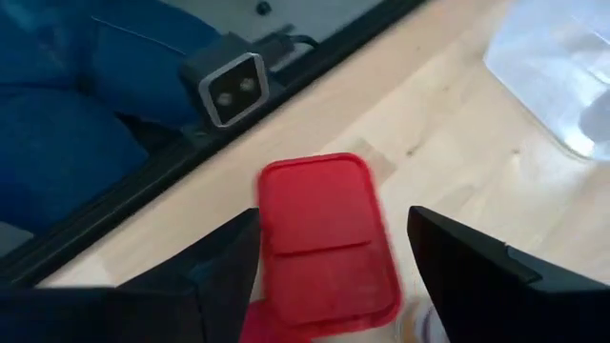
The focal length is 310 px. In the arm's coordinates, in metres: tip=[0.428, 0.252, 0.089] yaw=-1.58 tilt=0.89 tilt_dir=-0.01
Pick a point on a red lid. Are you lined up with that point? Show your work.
Red lid: at (324, 237)
Spot straight below the gripper: (333, 225)
Offset right in the picture ≈ -0.004 m
Offset up in the picture ≈ -0.004 m
Picture right, in the arm's axes = (cos(yaw), sin(yaw)) = (cos(-1.58), sin(-1.58)) = (-0.009, -1.000)
Picture up, in the arm's axes = (-sin(yaw), cos(yaw)) = (1.000, -0.009)
Move = offset right × picture right + offset up × picture up = -0.004 × (-0.009, -1.000) + (-0.004) × (1.000, -0.009) = (-0.004, 0.004) m
Target = tip + move = (0.428, 0.252) + (-0.004, 0.004) = (0.424, 0.256) m
Distance to move = √((-0.004)² + 0.004²) = 0.006 m
Lined up (within 0.02 m)? 0.006 < 0.02, so yes
